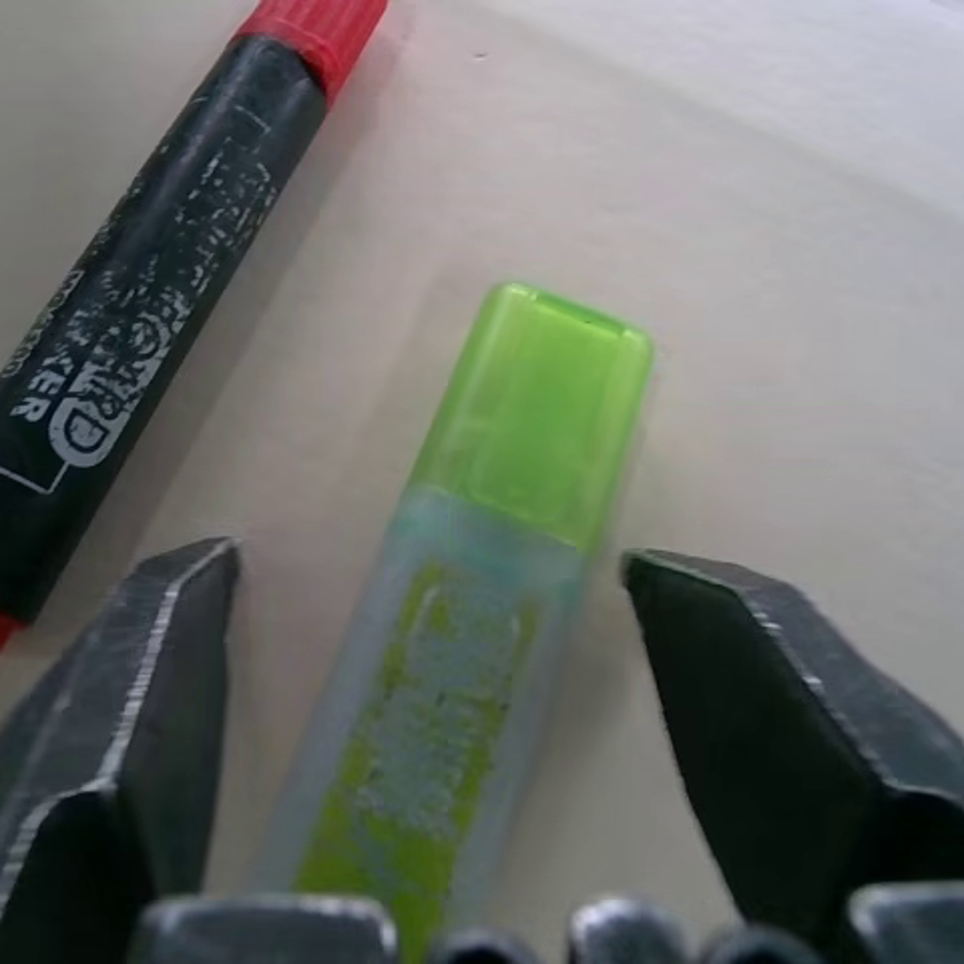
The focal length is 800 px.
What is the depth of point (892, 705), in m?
0.064
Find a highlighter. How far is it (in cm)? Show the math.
Pixel: (472, 661)
Edge pixels: (367, 585), (558, 660)
Size in pixels = sqrt((558 - 367)^2 + (660 - 585)^2) = 205 px
Physical size: about 2.5 cm
Depth = focal length * physical size / size in pixels = 800 * 2.5 / 205 = 9.8 cm
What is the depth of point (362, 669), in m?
0.093
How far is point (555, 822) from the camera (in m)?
0.094
